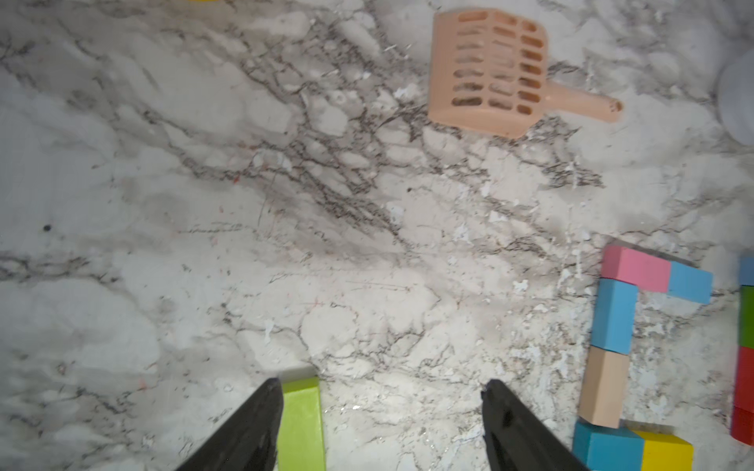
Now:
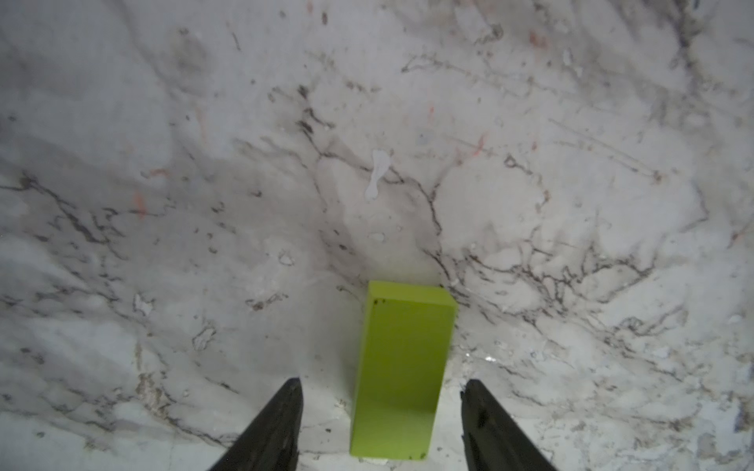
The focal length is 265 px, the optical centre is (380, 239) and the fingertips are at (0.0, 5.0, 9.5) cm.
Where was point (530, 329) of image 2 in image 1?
[372, 383]
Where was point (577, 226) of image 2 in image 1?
[377, 323]
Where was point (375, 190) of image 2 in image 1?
[268, 338]
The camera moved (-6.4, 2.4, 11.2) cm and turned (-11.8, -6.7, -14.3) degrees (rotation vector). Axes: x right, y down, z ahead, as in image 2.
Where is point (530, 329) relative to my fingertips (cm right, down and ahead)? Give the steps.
In image 1: (372, 383)
Lens distortion: small
With the camera's turn undone = (372, 383) rotated by (11.8, 6.7, 14.3) degrees = (376, 317)
Parallax in x = 376 − 530 = -154 px
Pixels from centre = 376 − 380 = -4 px
Depth = (focal length × move right − pixels from centre × move ahead) ÷ parallax = (265 × (-6.4) − (-4) × 11.2) ÷ (-154) = (-1696 − (-44.8)) ÷ (-154) = -1651.2 ÷ (-154) = 10.7 cm
Right of the camera ≈ 6.0 cm
Down from the camera ≈ 3.4 cm
Offset = (right, down, depth) − fingertips = (6.0, 3.4, 10.7) − (0.0, 5.0, 9.5) = (6.0, -1.6, 1.2) cm
Would closing now pinch that exact spot? no
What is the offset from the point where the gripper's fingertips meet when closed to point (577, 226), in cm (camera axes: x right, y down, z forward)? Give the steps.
In image 1: (377, 323)
Lens distortion: small
With the camera's turn undone = (377, 323) rotated by (11.8, 6.7, 14.3) degrees = (394, 267)
Parallax in x = 394 − 577 = -183 px
Pixels from centre = 394 − 380 = 14 px
Depth = (focal length × move right − pixels from centre × move ahead) ÷ parallax = (265 × (-6.4) − 14 × 11.2) ÷ (-183) = (-1696 − 156.8) ÷ (-183) = -1852.8 ÷ (-183) = 10.1 cm
Right of the camera = (x − centre x) × depth ÷ focal length = (577 − 380) × 10.1 ÷ 265 = 7.5 cm
Down from the camera = (y − centre y) × depth ÷ focal length = (226 − 239) × 10.1 ÷ 265 = -0.5 cm
Offset = (right, down, depth) − fingertips = (7.5, -0.5, 10.1) − (0.0, 5.0, 9.5) = (7.5, -5.5, 0.6) cm
Would closing now pinch that exact spot? no
